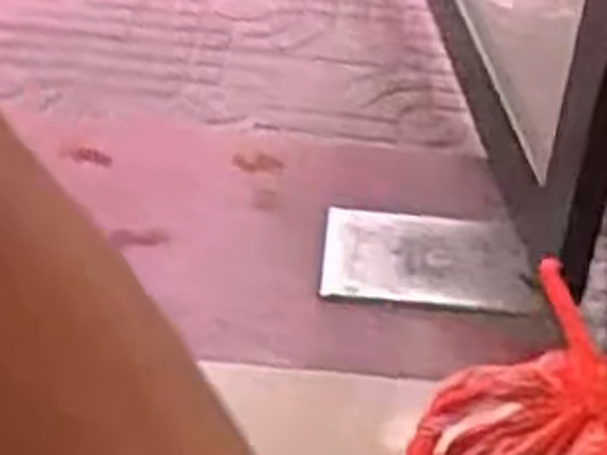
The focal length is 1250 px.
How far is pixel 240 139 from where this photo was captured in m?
1.22

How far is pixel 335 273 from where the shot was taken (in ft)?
3.56

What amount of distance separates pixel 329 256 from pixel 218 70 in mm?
380

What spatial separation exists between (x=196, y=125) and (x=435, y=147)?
24.1 cm

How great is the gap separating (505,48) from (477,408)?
727 mm

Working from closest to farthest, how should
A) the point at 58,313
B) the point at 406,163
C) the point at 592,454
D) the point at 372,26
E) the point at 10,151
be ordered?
the point at 58,313, the point at 10,151, the point at 592,454, the point at 406,163, the point at 372,26

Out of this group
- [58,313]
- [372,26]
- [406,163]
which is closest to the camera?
[58,313]

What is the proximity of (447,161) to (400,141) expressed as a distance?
0.205 ft

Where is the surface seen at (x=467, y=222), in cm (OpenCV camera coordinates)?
(14.6, -0.4, 111.1)

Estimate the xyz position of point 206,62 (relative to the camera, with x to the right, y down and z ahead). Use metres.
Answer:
(-0.107, -0.184, 1.413)

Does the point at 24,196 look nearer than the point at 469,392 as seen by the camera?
Yes

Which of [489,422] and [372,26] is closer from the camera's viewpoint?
[489,422]

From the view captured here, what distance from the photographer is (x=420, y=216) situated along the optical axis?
112.5 cm

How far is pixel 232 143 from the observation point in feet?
4.01

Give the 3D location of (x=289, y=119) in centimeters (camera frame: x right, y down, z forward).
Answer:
(-1.4, -11.3, 131.5)

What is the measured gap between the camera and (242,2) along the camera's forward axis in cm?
140.3

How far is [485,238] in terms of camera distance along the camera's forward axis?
1095 mm

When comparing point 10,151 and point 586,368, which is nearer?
point 10,151

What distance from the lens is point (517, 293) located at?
105.4 centimetres

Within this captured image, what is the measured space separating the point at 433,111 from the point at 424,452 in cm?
49.3

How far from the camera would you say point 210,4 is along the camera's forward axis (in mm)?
1424

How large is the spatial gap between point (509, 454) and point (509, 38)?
2.509ft
